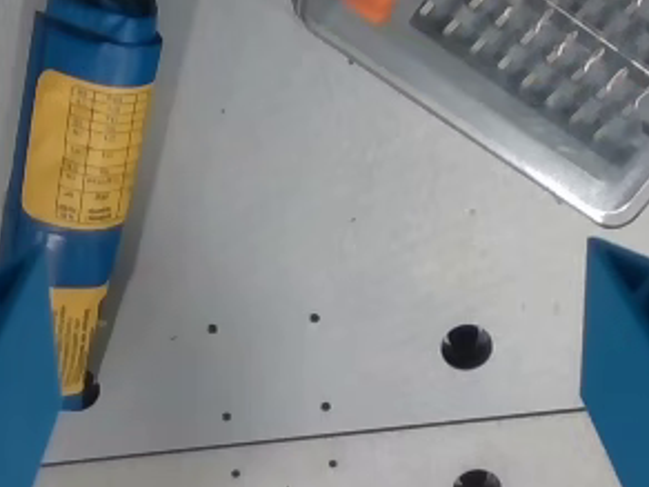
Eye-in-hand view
Between the spot at 538,434 and the spot at 390,1, the one closer to the camera is the spot at 390,1.
The camera sees the spot at 221,12 at a depth of 0.423 meters.
The spot at 327,303 sits 0.468 meters from the camera.
Along the camera's viewing axis, the spot at 245,368 is 0.479 meters out.
